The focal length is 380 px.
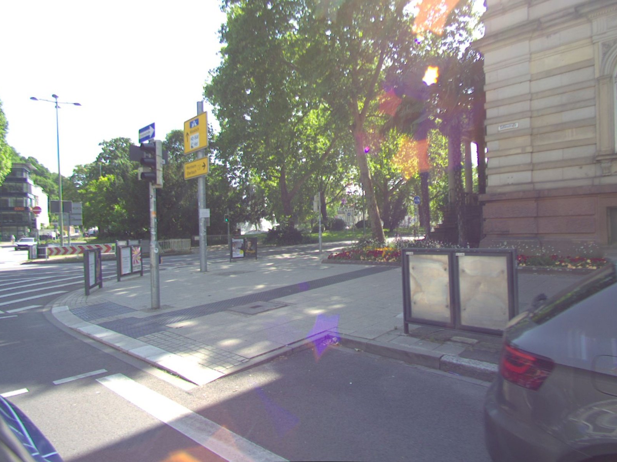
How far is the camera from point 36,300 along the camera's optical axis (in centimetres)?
967

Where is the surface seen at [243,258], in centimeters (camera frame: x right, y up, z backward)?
(-310, -128, -1854)

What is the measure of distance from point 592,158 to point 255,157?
2848 centimetres

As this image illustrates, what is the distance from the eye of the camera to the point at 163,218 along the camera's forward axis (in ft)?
116

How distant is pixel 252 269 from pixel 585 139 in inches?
429

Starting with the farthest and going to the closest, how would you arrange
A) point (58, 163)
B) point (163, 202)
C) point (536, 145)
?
point (163, 202) → point (58, 163) → point (536, 145)

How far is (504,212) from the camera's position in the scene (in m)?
11.1

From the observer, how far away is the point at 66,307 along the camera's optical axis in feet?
27.8

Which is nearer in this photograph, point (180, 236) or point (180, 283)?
point (180, 283)

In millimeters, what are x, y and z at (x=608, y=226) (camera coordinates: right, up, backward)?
(7646, 102, -9517)

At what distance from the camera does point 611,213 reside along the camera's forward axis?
373 inches

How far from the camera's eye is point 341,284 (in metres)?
9.54

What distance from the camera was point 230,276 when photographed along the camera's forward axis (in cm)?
1234

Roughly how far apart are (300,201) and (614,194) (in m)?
46.0

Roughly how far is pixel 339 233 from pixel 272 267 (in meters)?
37.2

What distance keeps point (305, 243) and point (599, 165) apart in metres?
28.0

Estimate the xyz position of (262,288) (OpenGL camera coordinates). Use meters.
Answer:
(-1.16, -1.41, -9.74)

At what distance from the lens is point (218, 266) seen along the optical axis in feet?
57.2

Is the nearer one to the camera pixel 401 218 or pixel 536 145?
pixel 536 145

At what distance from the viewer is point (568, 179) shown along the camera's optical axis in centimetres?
1008

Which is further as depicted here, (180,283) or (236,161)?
(236,161)

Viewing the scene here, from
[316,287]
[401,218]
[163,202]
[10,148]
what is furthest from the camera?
[10,148]

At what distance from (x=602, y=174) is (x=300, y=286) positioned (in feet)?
26.9
